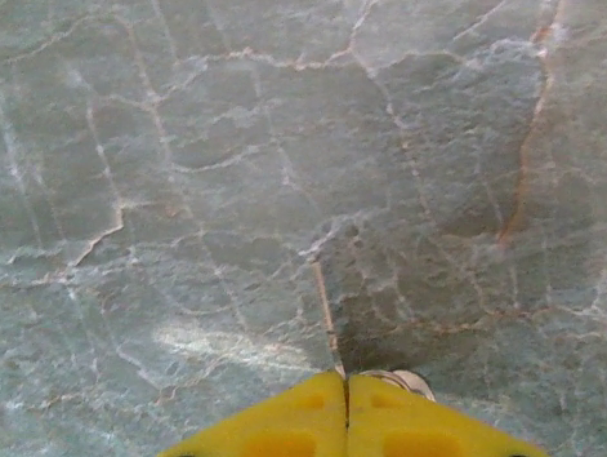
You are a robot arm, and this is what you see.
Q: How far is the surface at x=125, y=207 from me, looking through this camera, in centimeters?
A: About 10.8 cm.
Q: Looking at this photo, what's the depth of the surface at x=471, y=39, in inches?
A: About 3.2 in.
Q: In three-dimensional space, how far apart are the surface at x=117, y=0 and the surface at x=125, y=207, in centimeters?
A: About 4.0 cm.
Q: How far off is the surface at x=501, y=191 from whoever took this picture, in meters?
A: About 0.086 m.
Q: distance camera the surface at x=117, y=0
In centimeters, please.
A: About 9.7 cm.
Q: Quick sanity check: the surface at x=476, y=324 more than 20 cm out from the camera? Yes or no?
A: No.
